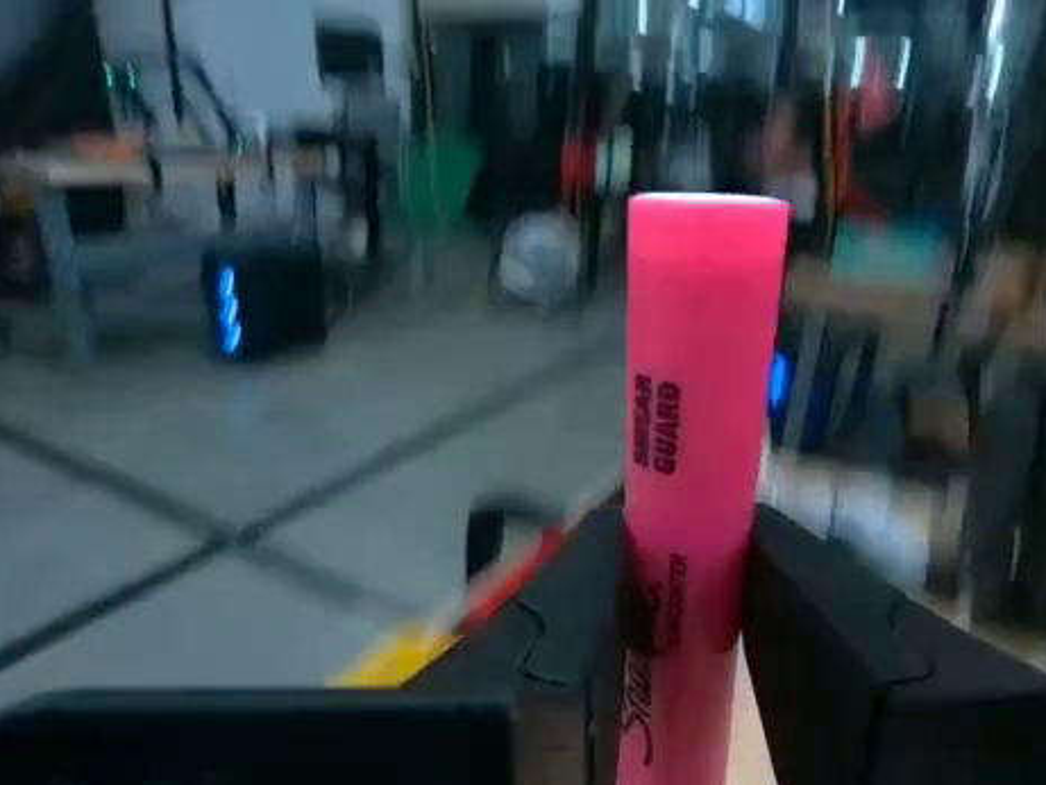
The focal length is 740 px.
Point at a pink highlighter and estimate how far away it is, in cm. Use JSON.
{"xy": [709, 239], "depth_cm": 8.1}
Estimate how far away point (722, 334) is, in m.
0.084
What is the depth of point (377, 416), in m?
2.860
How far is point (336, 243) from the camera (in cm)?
415.0
